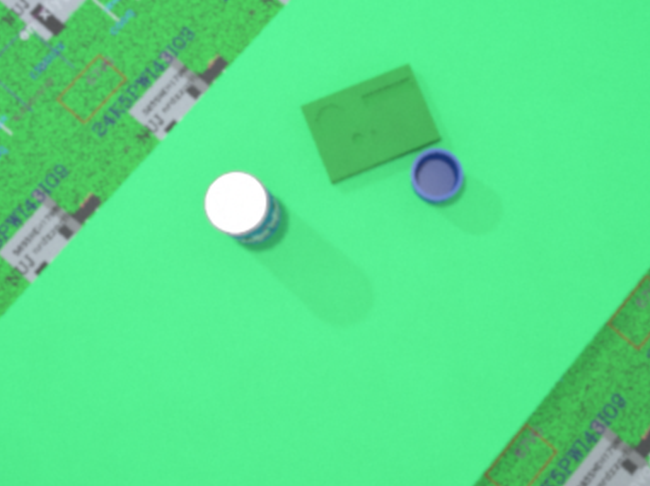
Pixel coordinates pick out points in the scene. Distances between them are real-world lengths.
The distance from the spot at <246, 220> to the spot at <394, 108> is 9.1 inches.
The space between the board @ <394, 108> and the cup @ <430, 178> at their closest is 0.5 inches.
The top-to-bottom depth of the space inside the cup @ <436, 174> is 1.6 inches.
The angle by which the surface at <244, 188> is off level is 1°.
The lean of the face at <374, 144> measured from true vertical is 89°.
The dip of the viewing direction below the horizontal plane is 85°.
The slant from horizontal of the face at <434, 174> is 0°.
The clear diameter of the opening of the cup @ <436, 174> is 1.9 inches.
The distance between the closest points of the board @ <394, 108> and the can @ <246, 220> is 2.5 inches.
